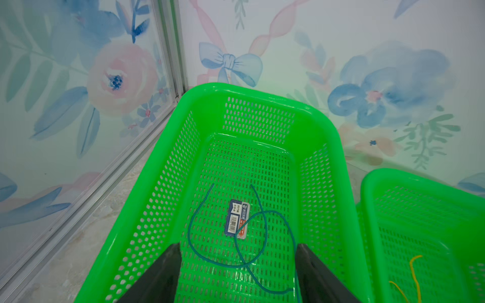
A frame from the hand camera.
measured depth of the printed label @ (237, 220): 28 centimeters
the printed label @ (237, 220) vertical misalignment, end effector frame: down 13 centimeters
